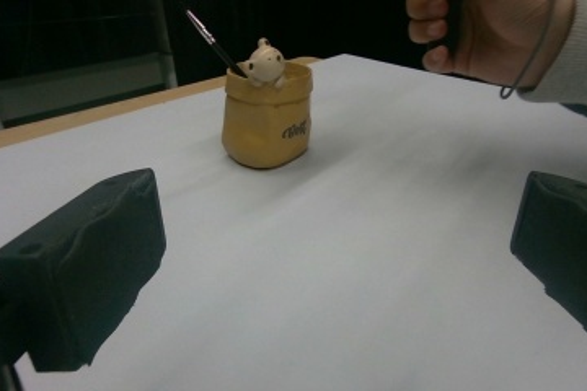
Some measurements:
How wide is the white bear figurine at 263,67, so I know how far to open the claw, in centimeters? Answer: roughly 2.8 cm
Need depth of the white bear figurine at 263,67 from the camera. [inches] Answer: roughly 10.4 in
